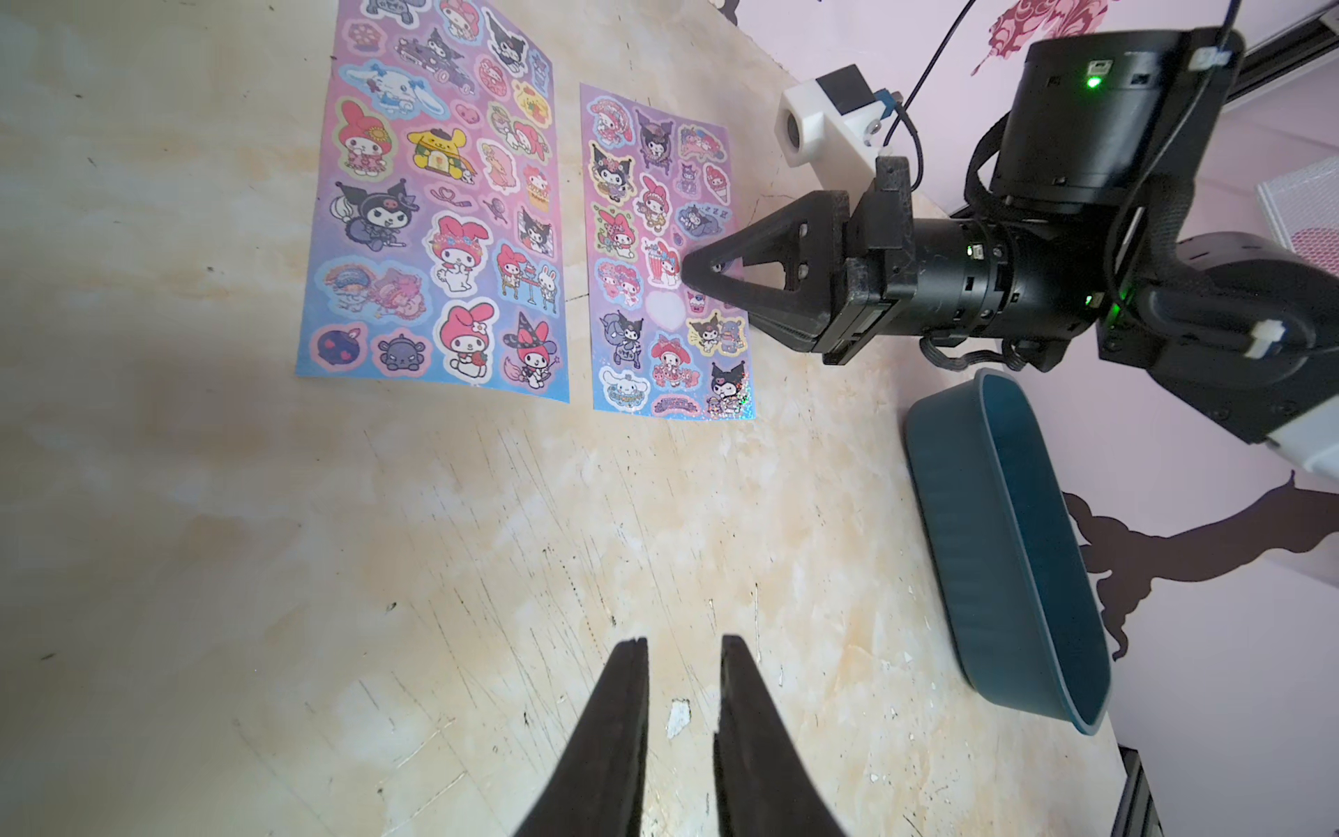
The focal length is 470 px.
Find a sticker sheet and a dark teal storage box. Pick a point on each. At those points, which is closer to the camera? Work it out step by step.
Sticker sheet: at (434, 268), depth ~ 16.3 cm
Dark teal storage box: at (1025, 623), depth ~ 31.0 cm
Compare the depths: 16.3 < 31.0
Closer to the camera: sticker sheet
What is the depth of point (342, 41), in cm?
16.6
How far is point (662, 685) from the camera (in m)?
0.185
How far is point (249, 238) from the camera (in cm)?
13.4
